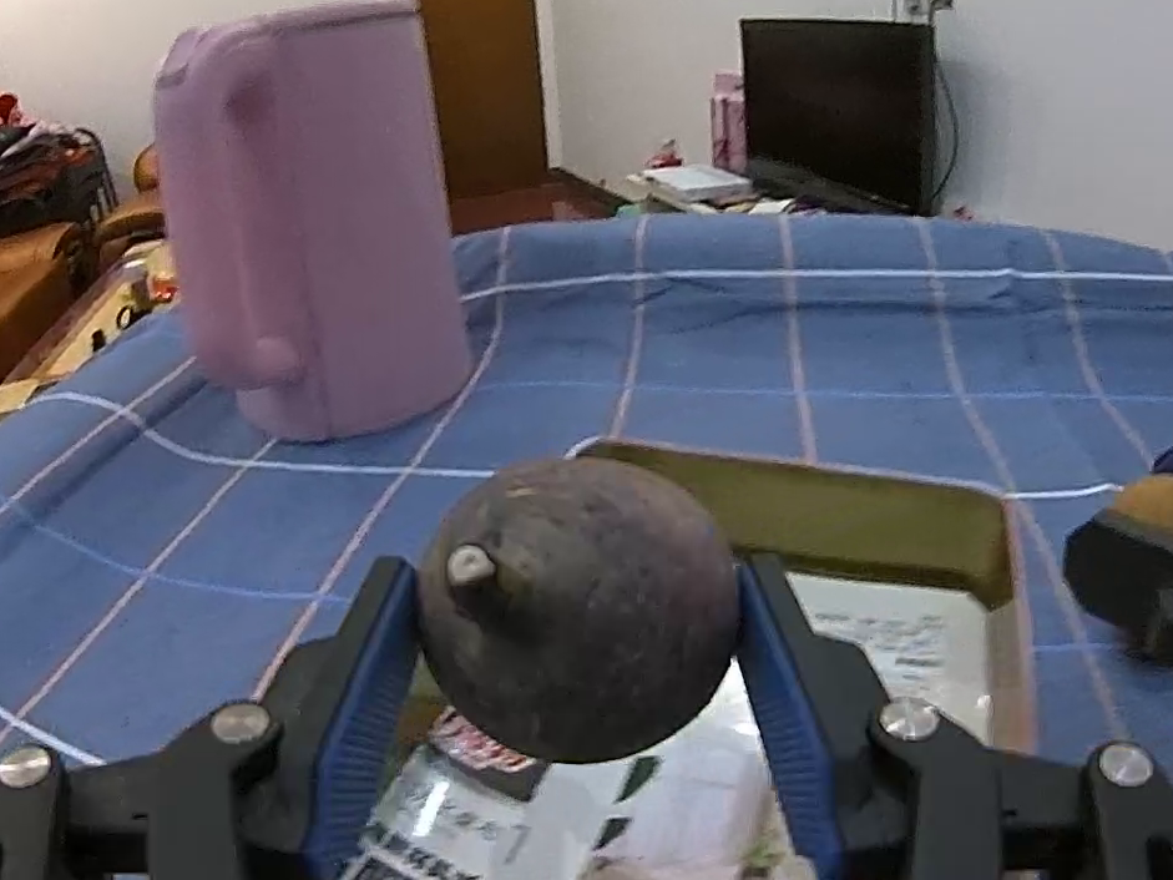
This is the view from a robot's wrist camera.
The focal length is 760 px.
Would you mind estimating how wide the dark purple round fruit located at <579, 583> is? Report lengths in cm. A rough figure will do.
4 centimeters
